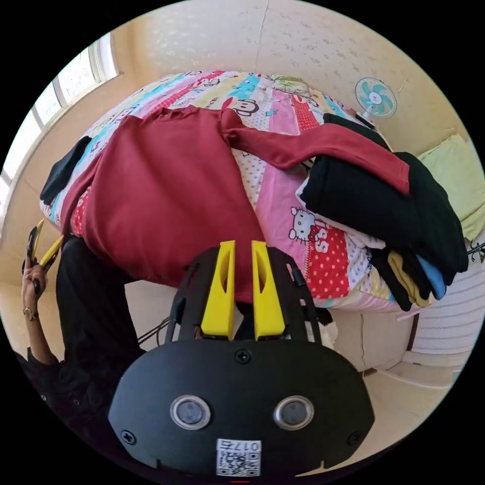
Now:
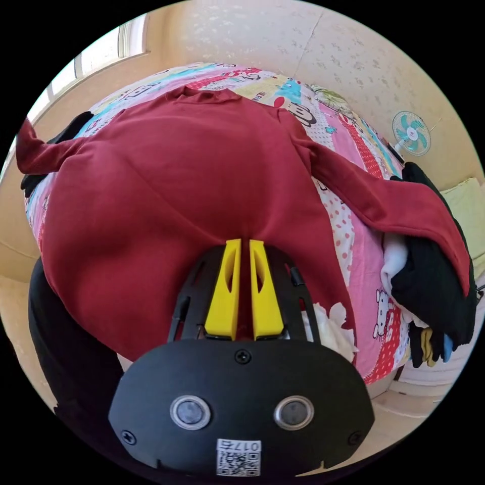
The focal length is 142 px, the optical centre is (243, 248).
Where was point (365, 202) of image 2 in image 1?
[273, 153]
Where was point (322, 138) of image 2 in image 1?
[258, 122]
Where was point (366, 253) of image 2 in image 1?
[277, 185]
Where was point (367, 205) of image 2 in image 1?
[274, 155]
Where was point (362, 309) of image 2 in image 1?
[271, 215]
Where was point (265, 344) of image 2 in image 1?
on the gripper
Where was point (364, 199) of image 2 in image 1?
[272, 152]
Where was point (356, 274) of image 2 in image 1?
[264, 195]
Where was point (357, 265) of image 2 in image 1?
[266, 191]
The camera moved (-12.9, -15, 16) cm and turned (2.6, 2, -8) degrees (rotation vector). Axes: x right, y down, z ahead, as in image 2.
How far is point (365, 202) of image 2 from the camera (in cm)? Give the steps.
Same point in image 1: (273, 153)
Lens distortion: too large to triangulate
Depth ≈ 20.9 cm
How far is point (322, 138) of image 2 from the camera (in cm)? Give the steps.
Same point in image 1: (258, 122)
Lens distortion: too large to triangulate
Depth ≈ 33.3 cm
